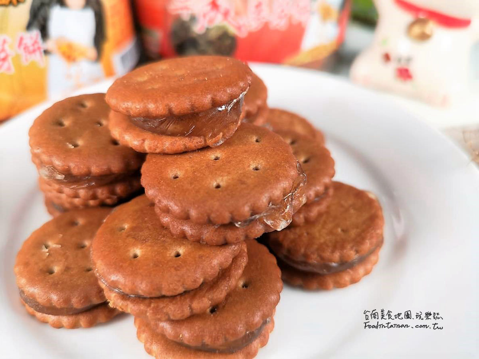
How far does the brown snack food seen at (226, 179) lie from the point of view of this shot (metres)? Looks like 0.202 m.
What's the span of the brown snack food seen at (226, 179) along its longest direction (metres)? around 0.049 m
